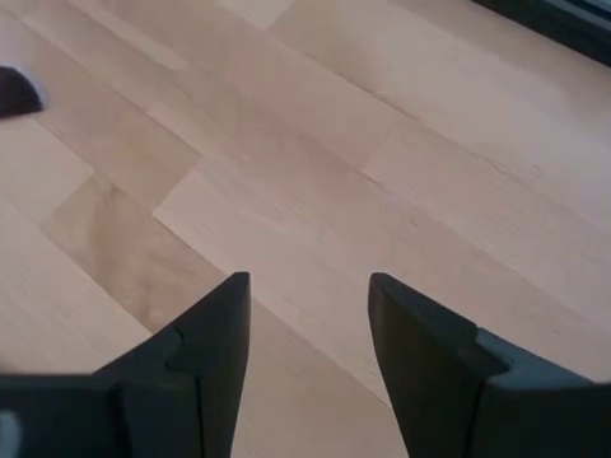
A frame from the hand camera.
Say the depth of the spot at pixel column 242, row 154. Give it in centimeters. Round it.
25 cm
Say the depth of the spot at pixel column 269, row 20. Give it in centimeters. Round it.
28 cm
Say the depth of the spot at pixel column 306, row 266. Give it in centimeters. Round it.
22 cm
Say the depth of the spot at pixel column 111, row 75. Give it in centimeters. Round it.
27 cm
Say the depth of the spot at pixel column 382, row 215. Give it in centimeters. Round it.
23 cm
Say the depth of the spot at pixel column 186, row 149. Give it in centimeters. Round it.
25 cm
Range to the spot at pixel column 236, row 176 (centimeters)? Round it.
24 cm
